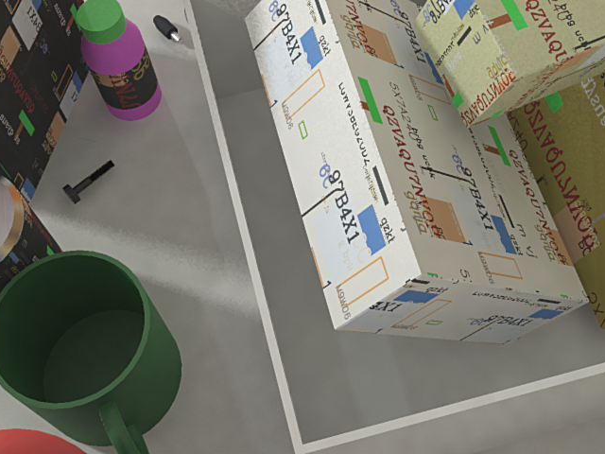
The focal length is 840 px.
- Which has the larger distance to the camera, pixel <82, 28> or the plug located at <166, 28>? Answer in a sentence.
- The plug located at <166, 28> is the more distant one.
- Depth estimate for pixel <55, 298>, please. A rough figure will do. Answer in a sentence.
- That's 518 millimeters.
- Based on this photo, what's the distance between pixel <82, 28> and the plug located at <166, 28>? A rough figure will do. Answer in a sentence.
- The distance is about 111 millimeters.
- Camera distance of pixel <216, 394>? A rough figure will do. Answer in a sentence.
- It's 532 millimeters away.
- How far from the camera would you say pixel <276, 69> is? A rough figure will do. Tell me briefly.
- About 494 millimeters.
